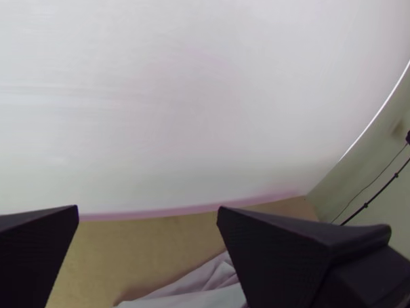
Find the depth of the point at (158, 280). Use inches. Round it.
Close to 16 inches.
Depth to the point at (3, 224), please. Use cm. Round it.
5 centimeters, roughly.
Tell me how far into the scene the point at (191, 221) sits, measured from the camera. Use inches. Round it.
21 inches or so.
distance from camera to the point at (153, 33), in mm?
Somewhere near 226 millimeters.
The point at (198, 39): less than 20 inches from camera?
yes
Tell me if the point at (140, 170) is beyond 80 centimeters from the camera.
no
